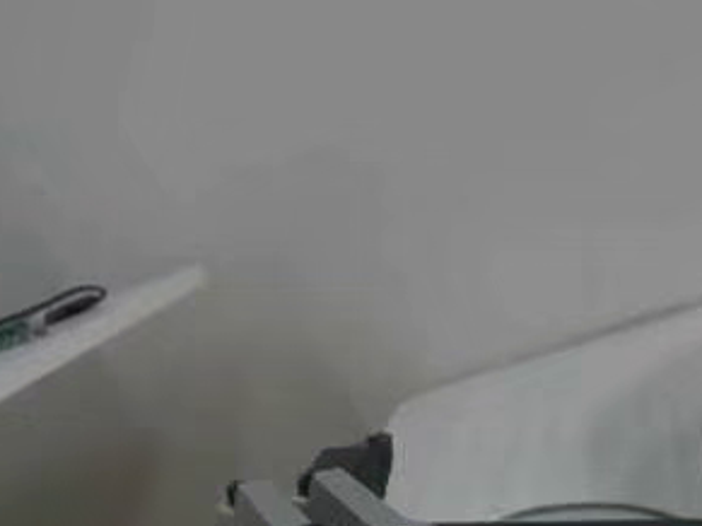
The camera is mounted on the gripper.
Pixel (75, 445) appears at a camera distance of 0.967 m.
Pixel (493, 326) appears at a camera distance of 0.784 m.
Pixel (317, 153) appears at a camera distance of 0.790 m.
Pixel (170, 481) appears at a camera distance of 0.945 m.
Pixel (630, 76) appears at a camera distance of 0.687 m.
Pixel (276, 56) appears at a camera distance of 0.776 m.
